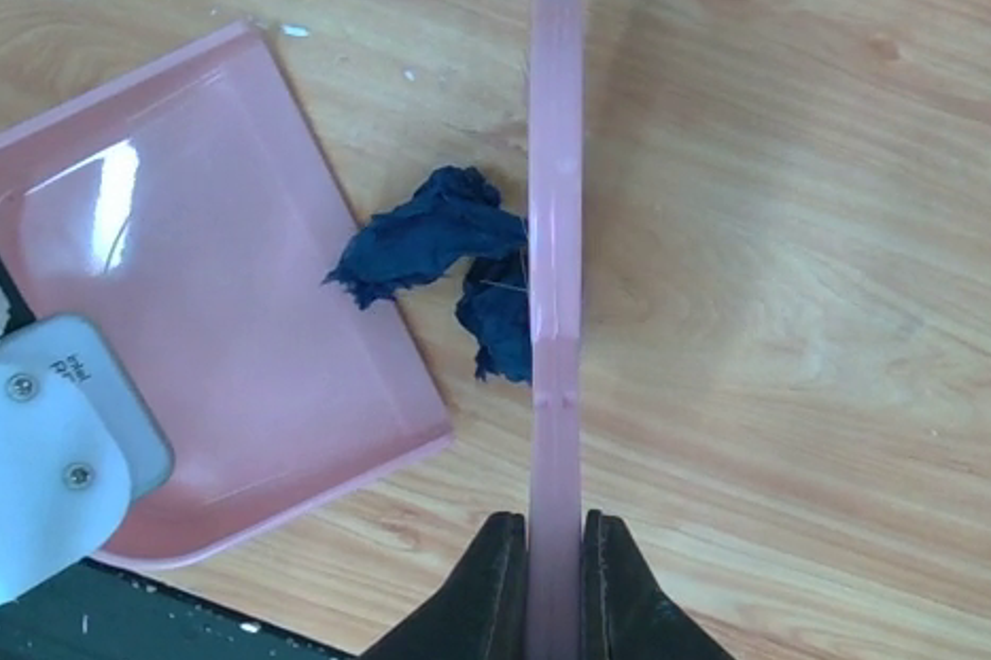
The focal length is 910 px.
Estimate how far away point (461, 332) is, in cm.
30.5
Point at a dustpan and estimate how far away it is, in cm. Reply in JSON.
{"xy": [158, 209], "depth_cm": 30.7}
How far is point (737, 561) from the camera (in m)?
0.318
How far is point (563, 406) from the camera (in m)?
0.125
